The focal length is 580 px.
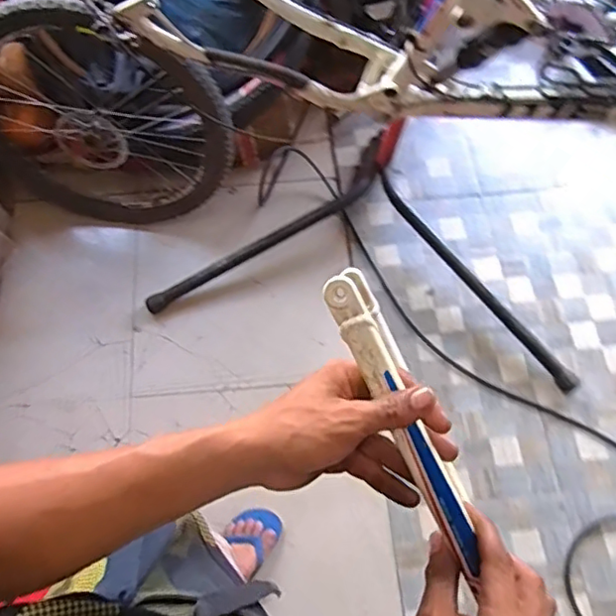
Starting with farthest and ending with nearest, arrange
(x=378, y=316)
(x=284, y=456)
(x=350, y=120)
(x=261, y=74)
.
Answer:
(x=350, y=120)
(x=261, y=74)
(x=378, y=316)
(x=284, y=456)

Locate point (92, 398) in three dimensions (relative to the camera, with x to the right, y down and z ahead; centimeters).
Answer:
(-52.8, 21.6, 142.3)

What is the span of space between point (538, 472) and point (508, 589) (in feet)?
3.563

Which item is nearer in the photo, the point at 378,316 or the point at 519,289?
the point at 378,316

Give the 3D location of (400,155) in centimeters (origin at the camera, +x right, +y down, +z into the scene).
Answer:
(25.6, -43.5, 163.1)

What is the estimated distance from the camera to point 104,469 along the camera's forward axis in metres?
0.403

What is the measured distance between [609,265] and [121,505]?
1532 millimetres

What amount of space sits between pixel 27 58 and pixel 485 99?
1093 mm

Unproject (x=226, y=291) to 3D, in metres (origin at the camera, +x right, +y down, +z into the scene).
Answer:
(-0.214, -0.048, 1.502)

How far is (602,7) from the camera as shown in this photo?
1.666 metres

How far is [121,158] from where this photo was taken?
1.324 metres

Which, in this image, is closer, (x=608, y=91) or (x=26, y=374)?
(x=608, y=91)

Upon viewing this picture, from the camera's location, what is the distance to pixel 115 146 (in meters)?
1.304

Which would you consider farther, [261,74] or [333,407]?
[261,74]

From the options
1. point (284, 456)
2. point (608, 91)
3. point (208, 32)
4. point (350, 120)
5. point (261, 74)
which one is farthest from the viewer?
point (350, 120)

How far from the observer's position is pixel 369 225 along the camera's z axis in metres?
1.586

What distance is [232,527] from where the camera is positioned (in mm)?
1341

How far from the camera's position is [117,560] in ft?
1.705

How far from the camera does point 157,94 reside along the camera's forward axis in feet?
4.110

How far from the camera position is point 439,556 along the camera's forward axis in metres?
0.459

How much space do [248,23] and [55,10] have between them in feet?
1.467

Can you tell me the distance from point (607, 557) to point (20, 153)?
1.685 meters

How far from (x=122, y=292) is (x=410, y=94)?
96.3 cm
